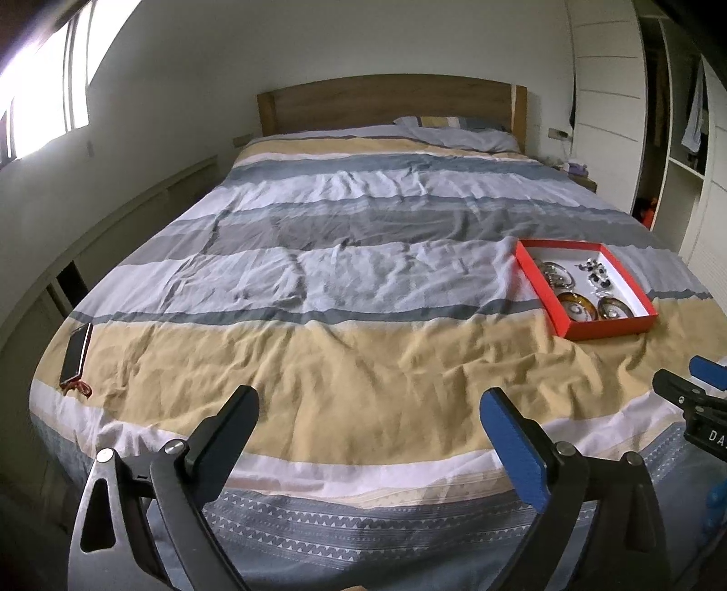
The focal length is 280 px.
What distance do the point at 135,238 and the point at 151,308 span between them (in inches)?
44.69

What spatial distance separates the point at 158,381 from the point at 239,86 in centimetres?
206.9

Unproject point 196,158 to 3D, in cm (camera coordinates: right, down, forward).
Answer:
(-118.6, -104.3, 145.8)

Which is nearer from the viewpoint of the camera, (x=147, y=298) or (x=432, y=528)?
(x=432, y=528)

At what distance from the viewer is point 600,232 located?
0.51 metres

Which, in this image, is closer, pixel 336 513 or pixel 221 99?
pixel 336 513

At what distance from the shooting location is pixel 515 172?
3.123ft

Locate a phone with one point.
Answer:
(77,352)

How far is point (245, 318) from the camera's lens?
0.35 meters

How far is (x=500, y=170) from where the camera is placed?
95.0 cm

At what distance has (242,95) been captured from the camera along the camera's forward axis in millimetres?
1386

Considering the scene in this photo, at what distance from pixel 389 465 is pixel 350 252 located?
34.8 centimetres

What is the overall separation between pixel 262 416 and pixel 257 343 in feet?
0.33

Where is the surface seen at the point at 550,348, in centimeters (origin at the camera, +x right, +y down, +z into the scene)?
(21.8, 4.6, 28.4)

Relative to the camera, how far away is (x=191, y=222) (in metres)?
0.69

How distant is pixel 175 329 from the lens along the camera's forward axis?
1.120 ft

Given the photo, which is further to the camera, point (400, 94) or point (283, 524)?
point (400, 94)

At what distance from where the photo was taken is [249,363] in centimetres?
29.8
